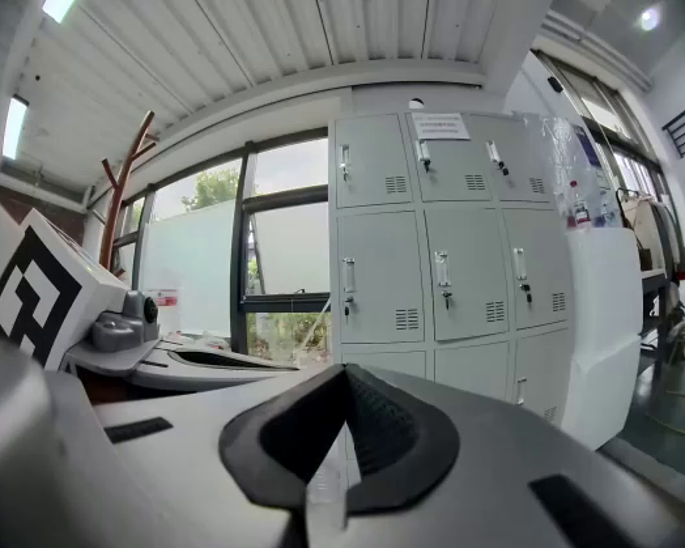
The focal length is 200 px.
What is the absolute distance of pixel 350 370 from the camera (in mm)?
102

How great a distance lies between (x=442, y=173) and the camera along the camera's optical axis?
1.979 feet

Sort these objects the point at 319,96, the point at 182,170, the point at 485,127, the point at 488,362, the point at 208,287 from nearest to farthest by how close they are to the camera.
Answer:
the point at 488,362
the point at 485,127
the point at 319,96
the point at 208,287
the point at 182,170

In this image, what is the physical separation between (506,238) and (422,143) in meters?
0.458

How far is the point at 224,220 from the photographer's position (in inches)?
63.83

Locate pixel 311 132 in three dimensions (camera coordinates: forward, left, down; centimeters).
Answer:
(152.9, 28.1, -126.7)

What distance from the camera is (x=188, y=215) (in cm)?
173.0

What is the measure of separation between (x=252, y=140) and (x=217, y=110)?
44.2 centimetres

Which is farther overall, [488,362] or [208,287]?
[208,287]

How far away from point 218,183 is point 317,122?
3.752 feet

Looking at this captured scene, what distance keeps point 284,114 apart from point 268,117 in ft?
0.471

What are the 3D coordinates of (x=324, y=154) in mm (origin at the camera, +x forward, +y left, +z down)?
(1509, 153, -1007)

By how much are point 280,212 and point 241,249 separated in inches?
17.23

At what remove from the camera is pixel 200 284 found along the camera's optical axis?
5.263ft

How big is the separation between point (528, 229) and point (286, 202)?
1478 millimetres

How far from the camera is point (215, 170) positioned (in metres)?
1.749

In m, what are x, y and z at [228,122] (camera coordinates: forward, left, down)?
(1.381, 1.056, -1.378)

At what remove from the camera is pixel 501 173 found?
0.564 m

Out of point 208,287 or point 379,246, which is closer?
point 379,246

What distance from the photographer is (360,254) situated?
62.4 cm

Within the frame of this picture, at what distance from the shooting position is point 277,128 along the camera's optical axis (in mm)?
1502

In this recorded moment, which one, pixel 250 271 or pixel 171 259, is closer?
pixel 250 271

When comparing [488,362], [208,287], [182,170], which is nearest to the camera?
[488,362]
